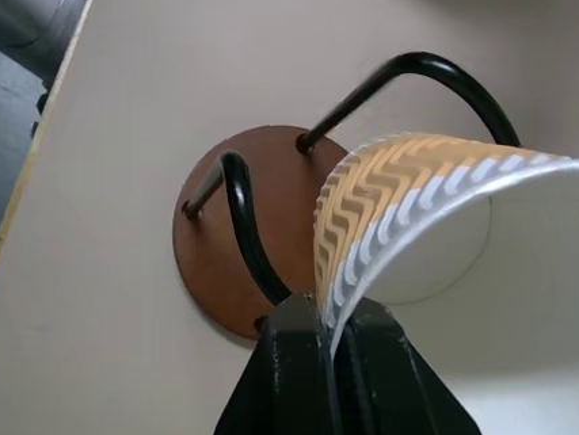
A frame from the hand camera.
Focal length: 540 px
Prompt: Report the point-to-point distance between the spot at [170, 347] and the spot at [204, 248]. Measure in centimetres. Tell me briefly.
Response: That's roughly 4.8 cm.

Prompt: The spot at [343, 182] or the spot at [114, 229]: which one is farther away from the camera? Tell me briefly.
Response: The spot at [114, 229], by depth.

Prompt: Tell me how far it is between the spot at [349, 232] and the spot at [11, 278]. Measure in centimetres. Tell me briefly.
Response: I'd say 19.3 cm.

Prompt: distance the spot at [343, 182] and the spot at [201, 285]
Measure in centimetres. Tell me briefly.
Response: Best guess: 15.1 cm.

Prompt: From the camera's point of view, is the spot at [349, 232] or the spot at [11, 278] farther away? Tell me briefly.
Response: That would be the spot at [11, 278].

Prompt: For this image, determine the depth of the spot at [170, 347]. Measure in centimetres. Tell me briefly.
Response: 24.0 cm.

